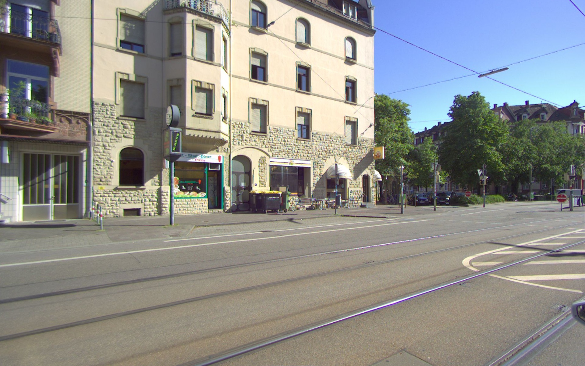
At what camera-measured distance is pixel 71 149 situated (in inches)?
576

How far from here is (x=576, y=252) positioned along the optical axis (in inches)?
272

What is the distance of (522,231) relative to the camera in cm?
1043

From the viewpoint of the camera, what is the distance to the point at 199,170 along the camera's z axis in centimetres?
2163

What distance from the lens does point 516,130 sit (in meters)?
48.2

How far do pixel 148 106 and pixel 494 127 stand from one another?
3757 centimetres

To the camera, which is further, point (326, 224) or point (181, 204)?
point (181, 204)

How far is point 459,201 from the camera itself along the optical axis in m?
33.8

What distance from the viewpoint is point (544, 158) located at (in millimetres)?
45441

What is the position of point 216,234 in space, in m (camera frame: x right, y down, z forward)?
(-2.92, 1.77, 11.20)

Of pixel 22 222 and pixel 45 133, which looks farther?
pixel 45 133

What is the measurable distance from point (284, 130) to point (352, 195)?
8.16m

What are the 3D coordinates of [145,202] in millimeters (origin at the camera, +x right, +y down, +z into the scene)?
(-8147, 934, 16389)

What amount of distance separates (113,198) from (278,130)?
11.0 m

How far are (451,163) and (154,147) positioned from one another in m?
35.1

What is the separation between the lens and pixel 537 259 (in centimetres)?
618

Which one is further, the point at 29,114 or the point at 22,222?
the point at 29,114

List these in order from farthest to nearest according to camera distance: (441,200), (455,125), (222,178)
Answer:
(455,125) → (441,200) → (222,178)

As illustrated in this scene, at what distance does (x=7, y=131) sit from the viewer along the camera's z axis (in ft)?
43.8

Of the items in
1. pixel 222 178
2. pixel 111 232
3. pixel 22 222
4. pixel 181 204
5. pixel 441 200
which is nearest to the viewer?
pixel 111 232

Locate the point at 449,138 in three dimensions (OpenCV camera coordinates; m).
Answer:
(19.51, -5.66, 37.75)

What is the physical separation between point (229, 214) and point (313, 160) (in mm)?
8944

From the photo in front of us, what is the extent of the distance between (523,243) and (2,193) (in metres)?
19.7
